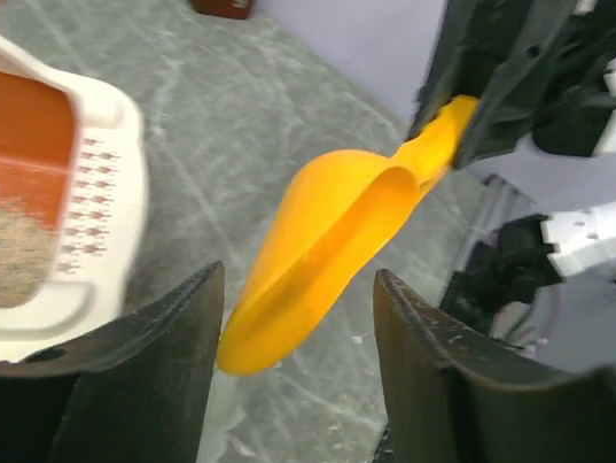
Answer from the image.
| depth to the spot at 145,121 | 0.580m. |
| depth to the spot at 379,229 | 0.210m. |
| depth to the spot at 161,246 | 0.496m. |
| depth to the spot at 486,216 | 0.750m. |
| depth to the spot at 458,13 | 0.260m. |
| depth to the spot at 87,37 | 0.619m. |
